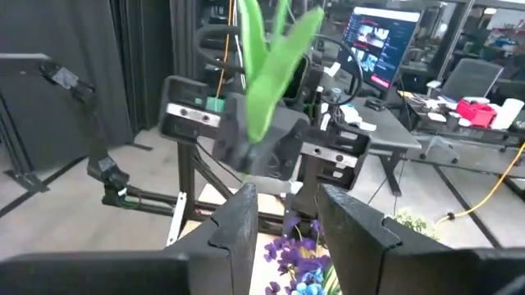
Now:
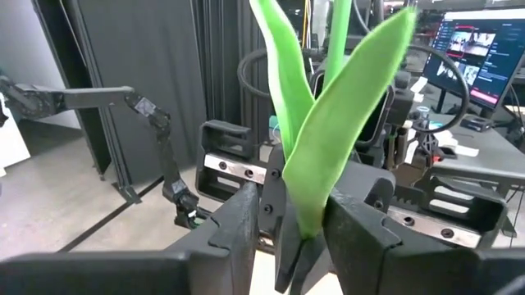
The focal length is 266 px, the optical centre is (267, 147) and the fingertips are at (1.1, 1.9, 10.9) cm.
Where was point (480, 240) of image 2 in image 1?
[357, 161]
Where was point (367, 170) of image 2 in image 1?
[291, 113]
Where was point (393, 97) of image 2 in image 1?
[310, 68]
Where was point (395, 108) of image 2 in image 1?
[311, 76]
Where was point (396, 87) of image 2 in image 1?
[313, 61]
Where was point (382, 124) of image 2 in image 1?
[303, 87]
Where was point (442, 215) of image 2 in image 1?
[338, 149]
